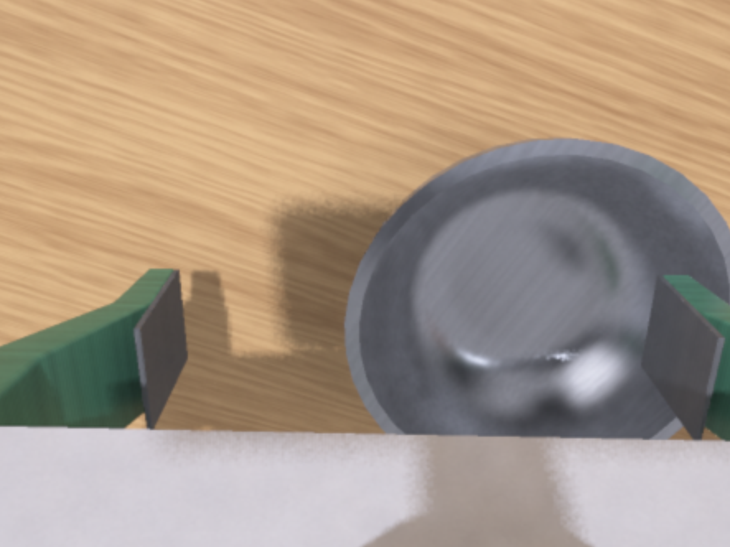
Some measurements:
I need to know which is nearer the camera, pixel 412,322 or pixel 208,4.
Pixel 208,4.
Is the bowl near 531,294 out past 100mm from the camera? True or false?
True.
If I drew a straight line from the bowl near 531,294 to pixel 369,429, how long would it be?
About 59mm.
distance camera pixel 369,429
About 191mm.
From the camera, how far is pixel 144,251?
About 168mm.
